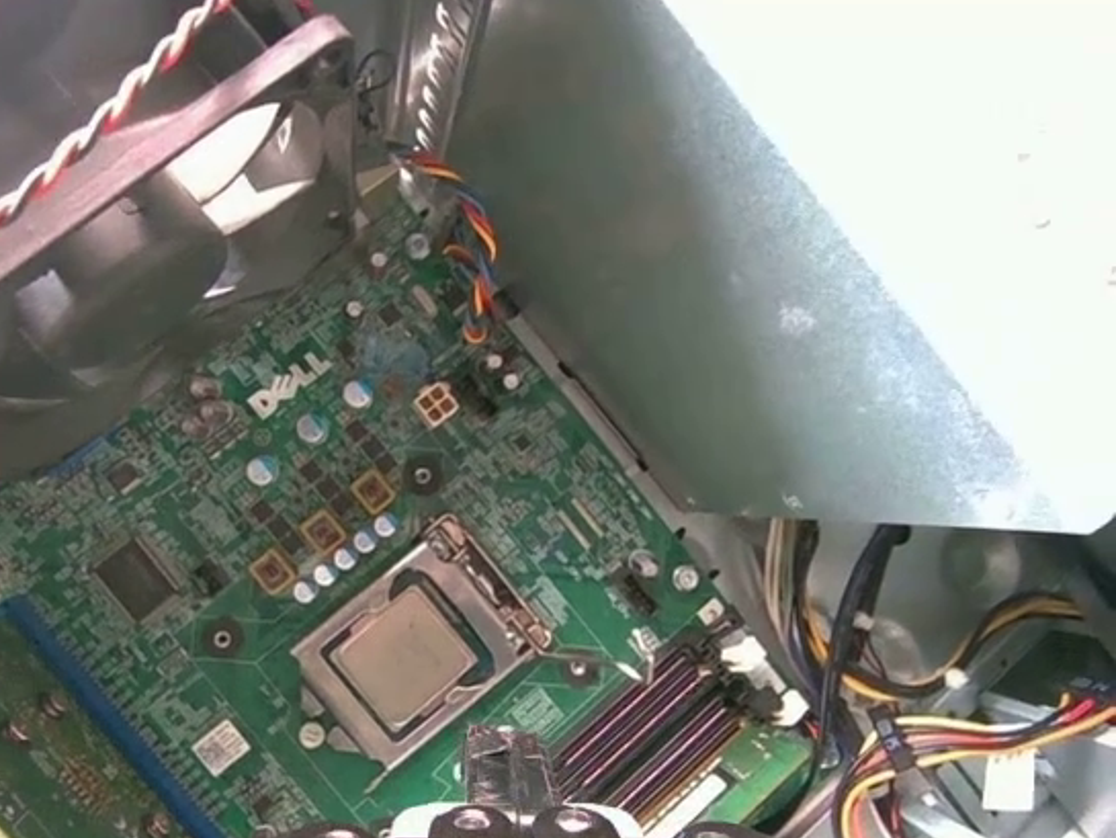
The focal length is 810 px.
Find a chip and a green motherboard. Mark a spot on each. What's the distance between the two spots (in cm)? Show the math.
Chip: at (136, 578), depth ≈ 23.3 cm
Green motherboard: at (170, 650), depth ≈ 23.4 cm
Difference across the image ≈ 2.3 cm
Depth difference = 23.4 - 23.3 = 0.1 cm
Total distance = sqrt(difference across the image^2 + depth difference^2) = sqrt(2.3^2 + 0.1^2) = 2.3 cm
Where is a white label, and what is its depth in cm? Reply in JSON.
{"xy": [1008, 777], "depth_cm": 22.3}
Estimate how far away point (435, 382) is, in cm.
24.9
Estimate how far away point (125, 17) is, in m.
0.104
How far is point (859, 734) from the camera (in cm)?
24.4
